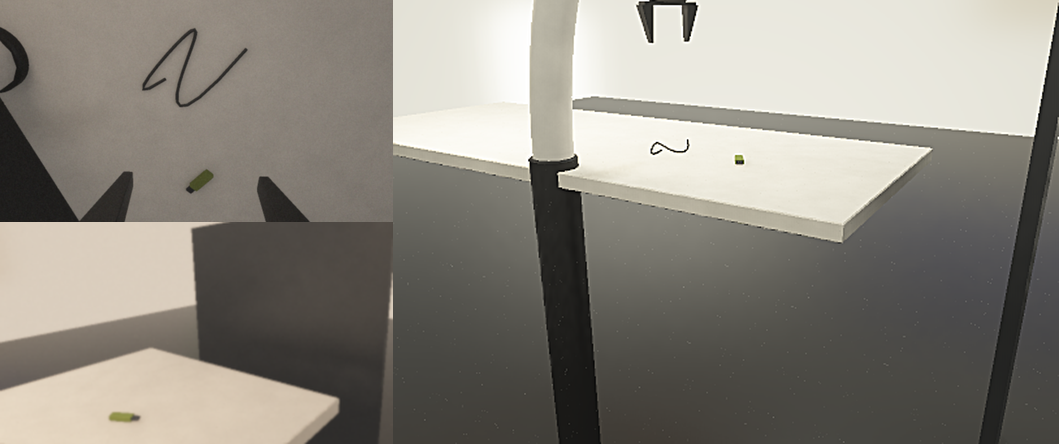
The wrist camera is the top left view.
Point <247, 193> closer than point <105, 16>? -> No
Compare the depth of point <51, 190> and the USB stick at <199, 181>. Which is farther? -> point <51, 190>
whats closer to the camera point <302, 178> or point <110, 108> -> point <110, 108>
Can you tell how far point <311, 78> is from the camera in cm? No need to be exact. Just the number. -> 39
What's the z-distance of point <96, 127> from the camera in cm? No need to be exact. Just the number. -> 41
